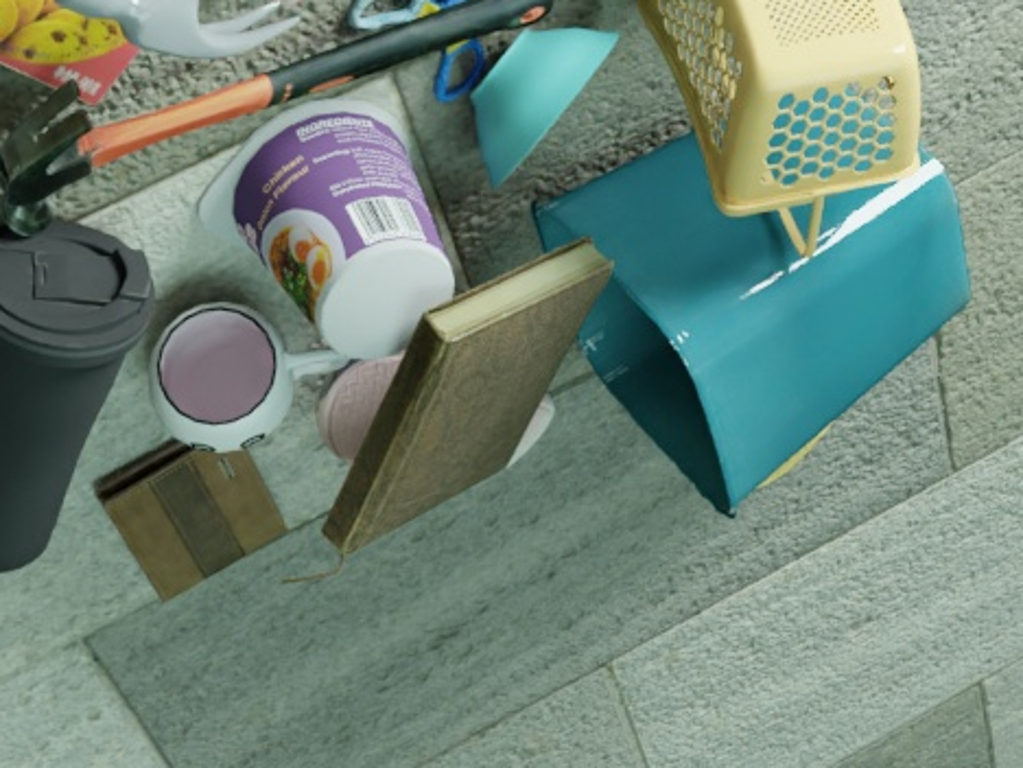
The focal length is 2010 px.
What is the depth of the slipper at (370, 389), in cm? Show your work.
Opposite edges: (317, 410), (555, 413)
Physical size across the line of sight ≈ 15.9 cm
Size in pixels = √((555 − 317)² + (413 − 410)²) = 238 px
Distance = focal length × physical size ÷ size in pixels = 2010 × 15.9 ÷ 238 = 134.3 cm
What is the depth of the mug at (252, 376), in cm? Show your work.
Opposite edges: (152, 360), (351, 360)
Physical size across the line of sight ≈ 12.2 cm
Size in pixels = 351 − 152 = 199 px
Distance = focal length × physical size ÷ size in pixels = 2010 × 12.2 ÷ 199 = 123.2 cm
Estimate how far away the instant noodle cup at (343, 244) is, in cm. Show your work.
Opposite edges: (259, 129), (432, 308)
Physical size across the line of sight ≈ 14.7 cm
Size in pixels = √((432 − 259)² + (308 − 129)²) = 249 px
Distance = focal length × physical size ÷ size in pixels = 2010 × 14.7 ÷ 249 = 118.7 cm
